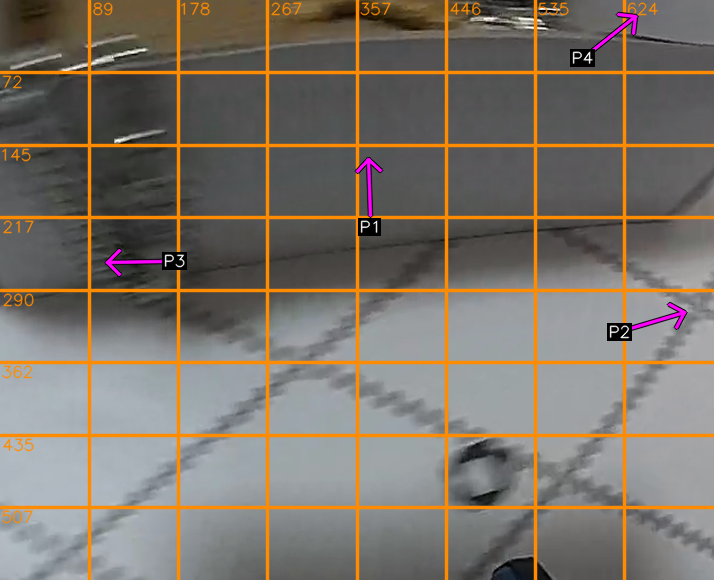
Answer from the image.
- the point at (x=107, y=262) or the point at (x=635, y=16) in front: the point at (x=107, y=262)
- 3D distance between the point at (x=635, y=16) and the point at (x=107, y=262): 6 in
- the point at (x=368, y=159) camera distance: 5 in
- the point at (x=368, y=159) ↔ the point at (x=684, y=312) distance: 4 in
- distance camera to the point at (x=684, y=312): 6 in
